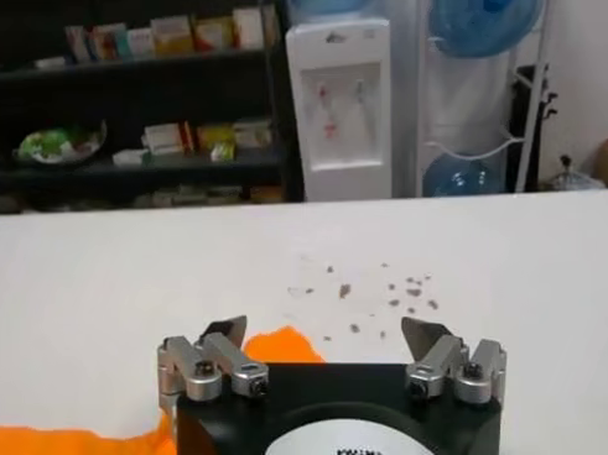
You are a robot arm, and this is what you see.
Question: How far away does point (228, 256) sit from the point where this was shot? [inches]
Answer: It's about 15.4 in away.

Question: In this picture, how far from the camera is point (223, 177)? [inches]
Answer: Looks like 63.3 in.

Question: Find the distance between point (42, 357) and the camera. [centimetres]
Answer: Maybe 30.7 cm.

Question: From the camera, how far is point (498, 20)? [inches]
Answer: It's 39.5 in away.

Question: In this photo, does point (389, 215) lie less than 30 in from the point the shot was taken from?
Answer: Yep.

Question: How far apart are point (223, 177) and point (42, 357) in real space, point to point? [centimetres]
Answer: Roughly 134.0 cm.

